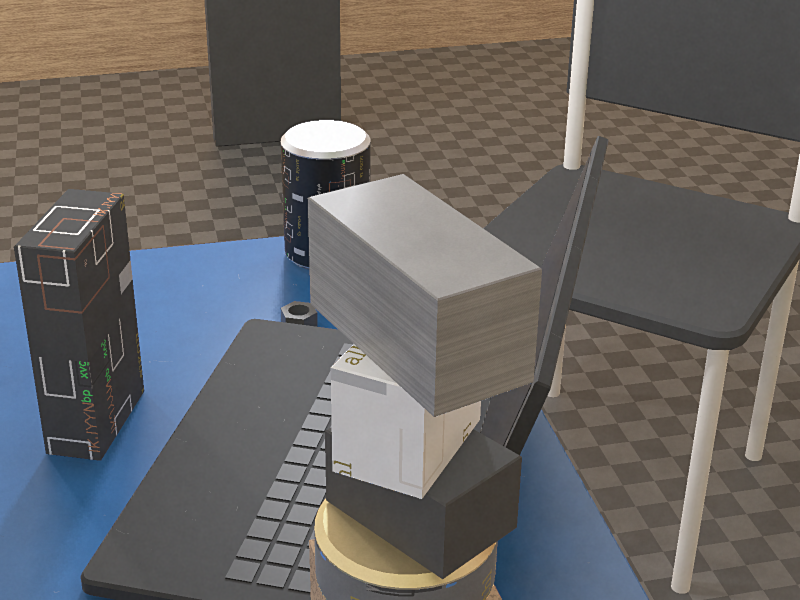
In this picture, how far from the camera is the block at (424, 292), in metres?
0.480

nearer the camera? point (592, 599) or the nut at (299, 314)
point (592, 599)

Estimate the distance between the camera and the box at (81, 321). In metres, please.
0.808

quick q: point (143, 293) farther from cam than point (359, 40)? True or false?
False

